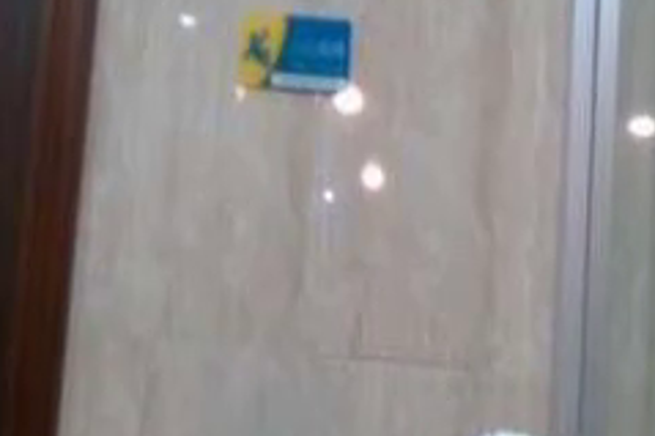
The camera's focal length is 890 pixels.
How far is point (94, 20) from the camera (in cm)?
94.9
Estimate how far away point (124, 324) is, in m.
0.919
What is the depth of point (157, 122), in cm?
94.1
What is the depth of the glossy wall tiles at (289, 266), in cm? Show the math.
Actual size ≈ 50.0 cm
Edge pixels: (78, 249), (556, 289)
Size in the image = sqrt((556 - 78)^2 + (289 - 249)^2) = 480 px
Depth = focal length * actual size / size in the image = 890 * 50.0 / 480 = 92.7 cm
